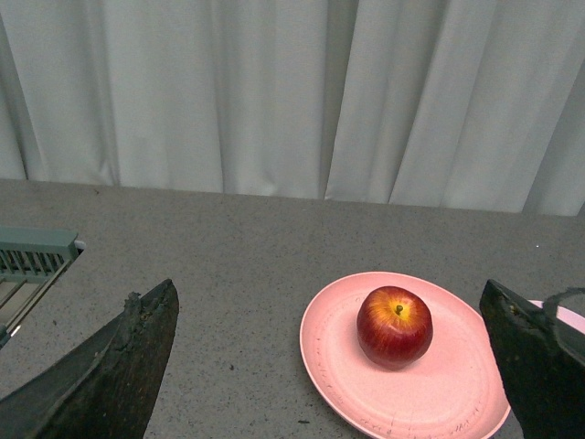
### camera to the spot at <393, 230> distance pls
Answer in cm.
64.3 cm.

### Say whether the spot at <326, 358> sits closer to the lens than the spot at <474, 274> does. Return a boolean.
True

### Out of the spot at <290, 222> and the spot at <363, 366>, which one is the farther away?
The spot at <290, 222>.

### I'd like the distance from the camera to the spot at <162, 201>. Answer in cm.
68.5 cm.

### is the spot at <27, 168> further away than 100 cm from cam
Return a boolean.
False

